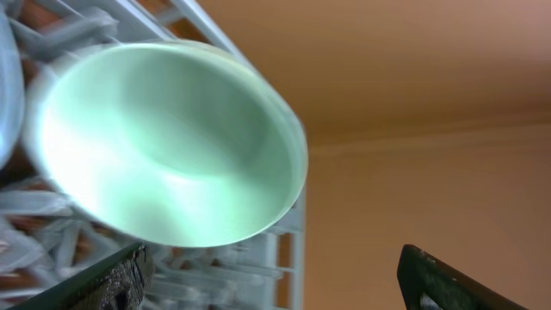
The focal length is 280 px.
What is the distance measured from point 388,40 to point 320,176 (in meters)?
0.380

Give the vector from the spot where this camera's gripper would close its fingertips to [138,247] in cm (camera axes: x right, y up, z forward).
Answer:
(-4.2, 0.6, -0.8)

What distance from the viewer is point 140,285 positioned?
0.288 feet

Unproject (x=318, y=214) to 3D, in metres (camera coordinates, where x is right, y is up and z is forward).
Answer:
(0.105, -0.139, 0.640)

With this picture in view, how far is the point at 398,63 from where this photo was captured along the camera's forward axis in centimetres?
38.3

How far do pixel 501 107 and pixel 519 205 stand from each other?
18.0 centimetres

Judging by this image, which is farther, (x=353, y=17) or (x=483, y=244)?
(x=483, y=244)

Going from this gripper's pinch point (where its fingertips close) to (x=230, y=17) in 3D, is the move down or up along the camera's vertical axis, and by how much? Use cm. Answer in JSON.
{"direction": "up", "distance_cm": 19.0}

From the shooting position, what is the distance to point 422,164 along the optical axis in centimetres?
58.4

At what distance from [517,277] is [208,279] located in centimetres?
50.9

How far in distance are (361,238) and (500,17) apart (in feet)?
1.438

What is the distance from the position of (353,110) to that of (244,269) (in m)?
0.337

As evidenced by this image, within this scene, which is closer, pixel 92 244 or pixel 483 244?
pixel 92 244

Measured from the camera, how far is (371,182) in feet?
2.022

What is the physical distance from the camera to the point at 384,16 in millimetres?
306

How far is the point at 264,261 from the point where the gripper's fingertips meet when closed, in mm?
321

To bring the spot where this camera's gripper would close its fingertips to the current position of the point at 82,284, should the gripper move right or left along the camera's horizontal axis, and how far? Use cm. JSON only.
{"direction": "left", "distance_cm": 4.3}

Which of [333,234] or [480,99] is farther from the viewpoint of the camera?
[333,234]

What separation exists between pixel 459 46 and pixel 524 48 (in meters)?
0.081

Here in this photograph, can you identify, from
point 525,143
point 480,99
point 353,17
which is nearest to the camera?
point 353,17

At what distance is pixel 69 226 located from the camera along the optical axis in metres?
0.202

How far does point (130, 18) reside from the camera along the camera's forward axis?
21.9cm

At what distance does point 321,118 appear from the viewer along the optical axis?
0.559 metres

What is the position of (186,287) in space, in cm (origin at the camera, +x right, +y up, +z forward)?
(-9.2, -14.1, 29.4)

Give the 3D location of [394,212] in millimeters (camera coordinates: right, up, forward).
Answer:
(252, -121, 577)

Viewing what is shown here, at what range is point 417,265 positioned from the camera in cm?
8.2

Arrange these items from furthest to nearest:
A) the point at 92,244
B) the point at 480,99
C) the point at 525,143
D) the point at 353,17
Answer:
the point at 525,143, the point at 480,99, the point at 353,17, the point at 92,244
